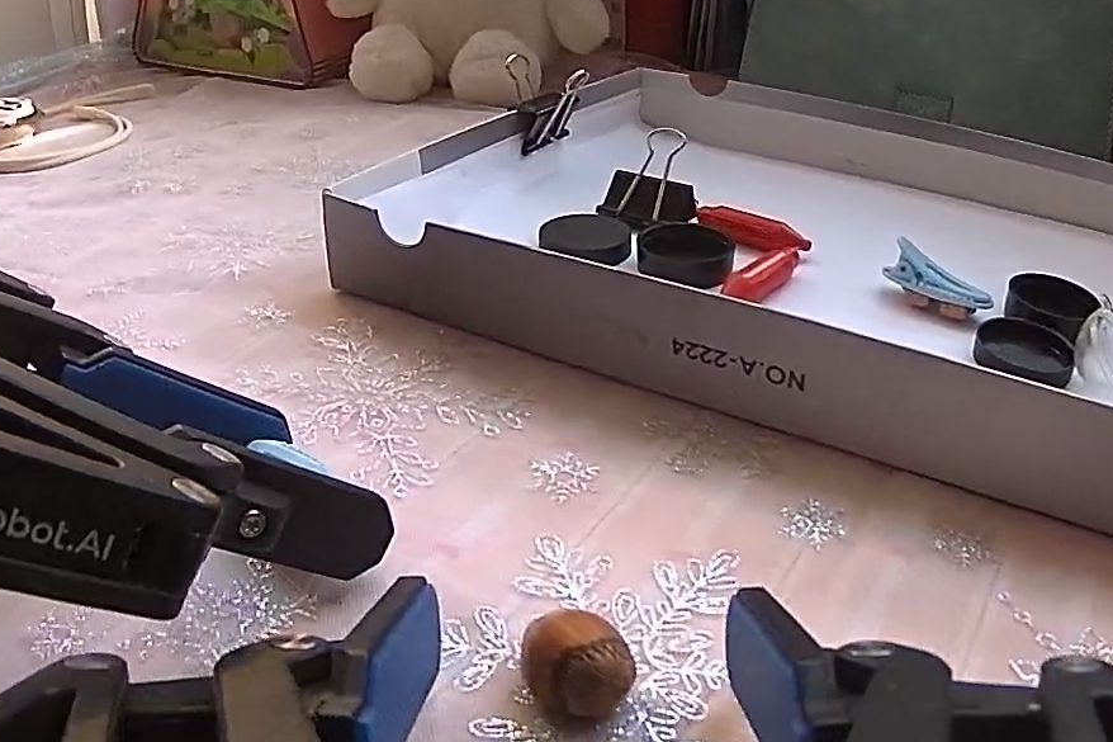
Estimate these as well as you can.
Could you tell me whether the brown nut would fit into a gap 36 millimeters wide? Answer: yes
